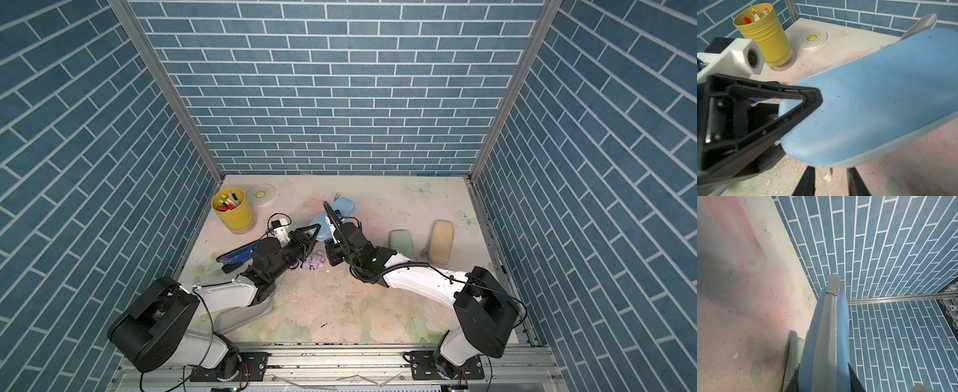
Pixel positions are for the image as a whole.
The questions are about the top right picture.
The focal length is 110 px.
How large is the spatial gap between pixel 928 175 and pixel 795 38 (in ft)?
2.037

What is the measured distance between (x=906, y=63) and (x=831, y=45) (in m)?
0.403

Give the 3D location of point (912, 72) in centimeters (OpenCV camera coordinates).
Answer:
(7.3, -2.0, 9.5)

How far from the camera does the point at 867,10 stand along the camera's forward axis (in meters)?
0.433

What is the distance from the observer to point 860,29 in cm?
47.8

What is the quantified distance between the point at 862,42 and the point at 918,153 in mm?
375

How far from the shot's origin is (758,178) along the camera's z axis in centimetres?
24.7

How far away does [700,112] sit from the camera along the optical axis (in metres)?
0.070

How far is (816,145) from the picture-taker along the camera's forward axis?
0.079 meters

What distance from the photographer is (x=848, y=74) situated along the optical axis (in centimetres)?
11.3

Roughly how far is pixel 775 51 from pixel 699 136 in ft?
1.169

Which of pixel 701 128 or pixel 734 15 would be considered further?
pixel 734 15

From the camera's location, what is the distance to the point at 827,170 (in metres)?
0.232

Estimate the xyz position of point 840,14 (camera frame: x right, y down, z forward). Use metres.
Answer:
(0.057, -0.346, 0.499)

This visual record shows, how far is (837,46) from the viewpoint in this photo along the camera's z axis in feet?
1.467

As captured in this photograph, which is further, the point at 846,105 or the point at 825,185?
the point at 825,185

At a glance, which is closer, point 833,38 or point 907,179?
point 907,179
